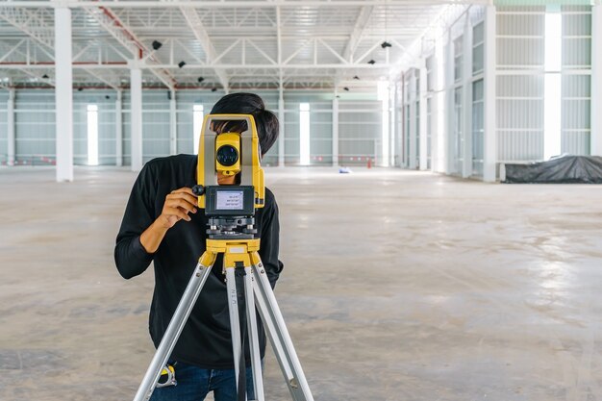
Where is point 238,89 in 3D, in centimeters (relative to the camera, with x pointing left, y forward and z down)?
(579, 6431, -1016)

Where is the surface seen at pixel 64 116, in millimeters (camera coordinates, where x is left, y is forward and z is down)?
(10566, 31328, -3744)

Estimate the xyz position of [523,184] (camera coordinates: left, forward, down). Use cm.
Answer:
(-993, 3123, -73)

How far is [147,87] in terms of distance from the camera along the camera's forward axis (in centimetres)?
6191

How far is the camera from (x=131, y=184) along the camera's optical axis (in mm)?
32125

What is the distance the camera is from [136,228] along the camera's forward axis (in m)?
2.60

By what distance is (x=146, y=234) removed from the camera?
2.45m

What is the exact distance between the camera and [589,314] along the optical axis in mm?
6602

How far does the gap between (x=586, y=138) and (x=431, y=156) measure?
15.4m

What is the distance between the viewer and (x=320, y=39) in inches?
1695

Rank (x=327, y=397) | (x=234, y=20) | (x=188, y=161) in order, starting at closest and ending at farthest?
(x=188, y=161) → (x=327, y=397) → (x=234, y=20)

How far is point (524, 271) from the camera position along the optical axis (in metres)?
9.09

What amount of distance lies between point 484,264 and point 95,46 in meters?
41.5

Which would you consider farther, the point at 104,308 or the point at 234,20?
the point at 234,20

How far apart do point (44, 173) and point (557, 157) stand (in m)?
30.1

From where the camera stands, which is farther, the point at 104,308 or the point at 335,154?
the point at 335,154

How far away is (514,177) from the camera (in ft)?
104

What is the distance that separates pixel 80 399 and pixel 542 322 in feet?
13.4

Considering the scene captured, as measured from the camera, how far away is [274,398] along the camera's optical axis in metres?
4.29

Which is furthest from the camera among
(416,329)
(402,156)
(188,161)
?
(402,156)

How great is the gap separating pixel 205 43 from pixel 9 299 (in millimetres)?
36094

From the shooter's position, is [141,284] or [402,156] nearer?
[141,284]

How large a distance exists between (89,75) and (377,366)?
58.1m
